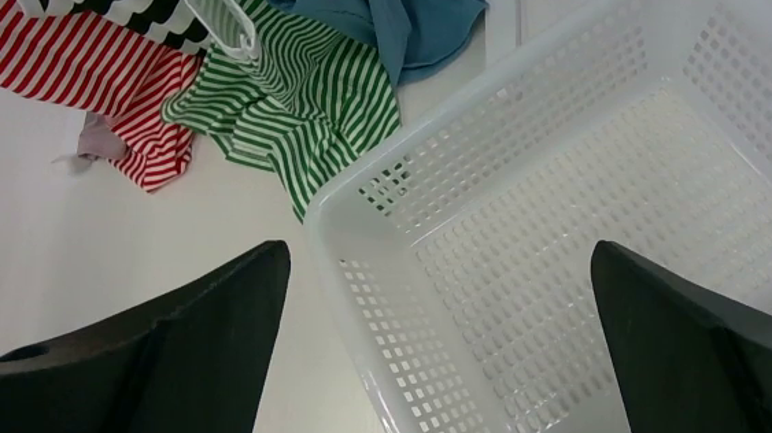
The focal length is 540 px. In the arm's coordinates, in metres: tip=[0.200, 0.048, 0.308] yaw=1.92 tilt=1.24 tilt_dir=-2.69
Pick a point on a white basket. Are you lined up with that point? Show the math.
White basket: at (678, 125)
Where the gripper would land if lowered vertically: (556, 337)
Error right in the image ≈ 0.112 m
Error up in the image ≈ 0.164 m
Image right, in the arm's axes = (cos(yaw), sin(yaw)) = (cos(1.92), sin(1.92)) = (-0.342, 0.940)
Image up, in the arm's axes = (-sin(yaw), cos(yaw)) = (-0.940, -0.342)
Move = error right · image right + error up · image up = 0.112 · (-0.342, 0.940) + 0.164 · (-0.940, -0.342) = (-0.192, 0.049) m
Target = tip + move = (0.200, 0.048) + (-0.192, 0.049) = (0.008, 0.097) m
Length of the move = √((-0.192)² + 0.049²) = 0.198 m
Lined up (within 0.02 m)? 0.198 ≥ 0.02, so no
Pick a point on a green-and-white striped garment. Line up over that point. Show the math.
Green-and-white striped garment: at (296, 111)
Where the gripper would land if lowered vertically: (556, 337)
Error right in the image ≈ -0.193 m
Error up in the image ≈ 0.184 m
Image right, in the arm's axes = (cos(yaw), sin(yaw)) = (cos(1.92), sin(1.92)) = (-0.342, 0.940)
Image up, in the arm's axes = (-sin(yaw), cos(yaw)) = (-0.940, -0.342)
Move = error right · image right + error up · image up = -0.193 · (-0.342, 0.940) + 0.184 · (-0.940, -0.342) = (-0.107, -0.244) m
Target = tip + move = (0.200, 0.048) + (-0.107, -0.244) = (0.093, -0.196) m
Length of the move = √((-0.107)² + (-0.244)²) = 0.266 m
Lined up already (within 0.02 m)? 0.266 ≥ 0.02, so no
